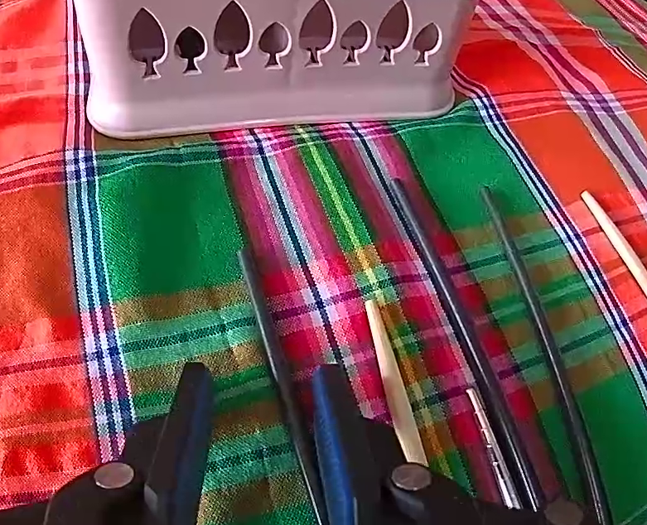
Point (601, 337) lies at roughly 0.150 metres from the camera.
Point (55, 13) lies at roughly 0.201 metres from the camera.
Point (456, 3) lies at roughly 0.156 metres from the camera.
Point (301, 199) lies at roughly 0.160 metres from the camera.
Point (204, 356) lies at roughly 0.129 metres from the camera.
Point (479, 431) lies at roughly 0.129 metres from the camera.
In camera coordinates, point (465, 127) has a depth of 0.192 metres.
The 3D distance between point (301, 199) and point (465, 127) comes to 0.079 metres.
